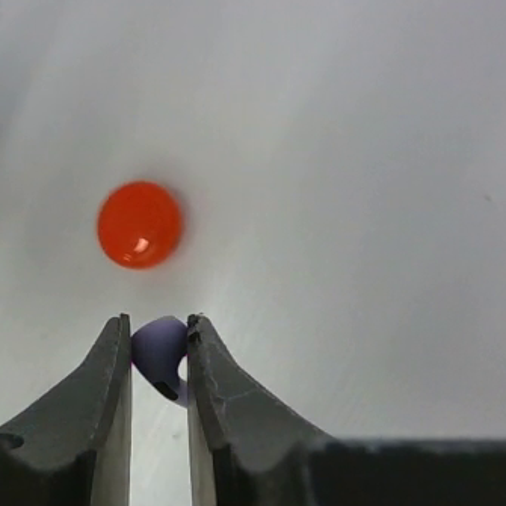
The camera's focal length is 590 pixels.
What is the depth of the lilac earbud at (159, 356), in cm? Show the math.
Real span ≈ 1.9 cm
Endpoints: (158, 319), (160, 393)
Apparent span = √((160 - 158)² + (393 - 319)²) = 74 px
Distance from the camera = focal length × real span / apparent span = 590 × 1.9 / 74 = 15.1 cm
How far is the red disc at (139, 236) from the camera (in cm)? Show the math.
Real span ≈ 4.7 cm
Endpoints: (139, 182), (139, 268)
Apparent span = 268 - 182 = 86 px
Distance from the camera = focal length × real span / apparent span = 590 × 4.7 / 86 = 32.2 cm
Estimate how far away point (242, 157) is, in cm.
32.3
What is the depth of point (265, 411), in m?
0.087
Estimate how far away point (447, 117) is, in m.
0.288
